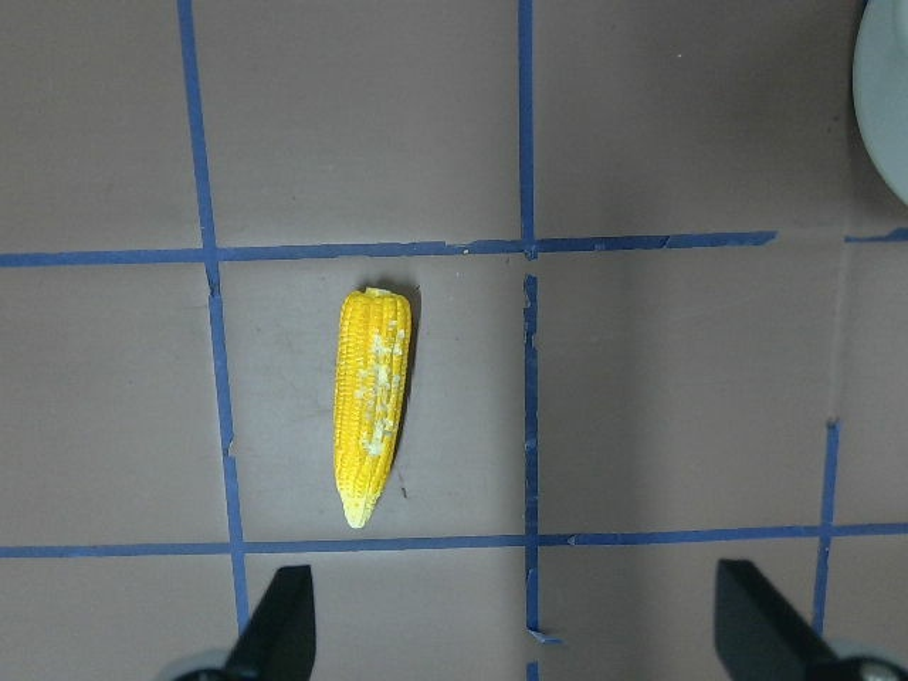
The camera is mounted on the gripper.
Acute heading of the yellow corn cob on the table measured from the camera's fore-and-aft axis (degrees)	5
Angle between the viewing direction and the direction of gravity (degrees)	11
